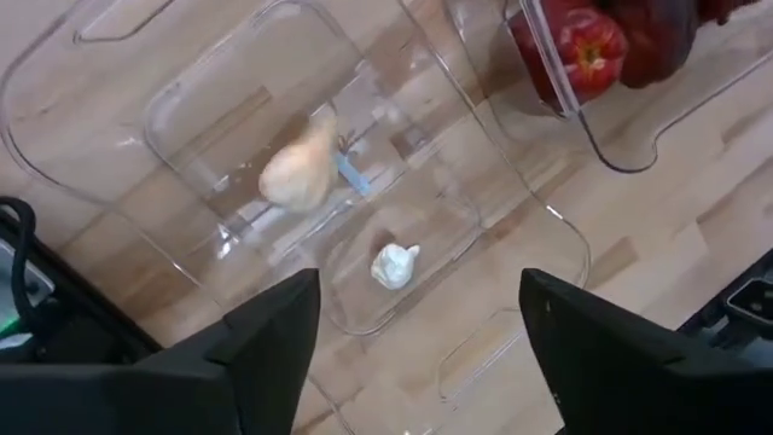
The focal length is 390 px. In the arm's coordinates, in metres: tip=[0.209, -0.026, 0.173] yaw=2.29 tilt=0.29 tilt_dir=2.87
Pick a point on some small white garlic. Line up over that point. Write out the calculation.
Small white garlic: at (390, 267)
Where the gripper would land: (342, 200)
Error right in the image ≈ 0.032 m
Error up in the image ≈ -0.048 m
Image right, in the arm's axes = (cos(yaw), sin(yaw)) = (cos(2.29), sin(2.29)) = (-0.659, 0.752)
Image up, in the arm's axes = (-sin(yaw), cos(yaw)) = (-0.752, -0.659)
Move = error right × image right + error up × image up = 0.032 × (-0.659, 0.752) + (-0.048) × (-0.752, -0.659) = (0.015, 0.056) m
Target = tip + move = (0.209, -0.026) + (0.015, 0.056) = (0.224, 0.030) m
Length of the move = √(0.015² + 0.056²) = 0.058 m
Already lined up (within 0.02 m)? 0.058 ≥ 0.02, so no
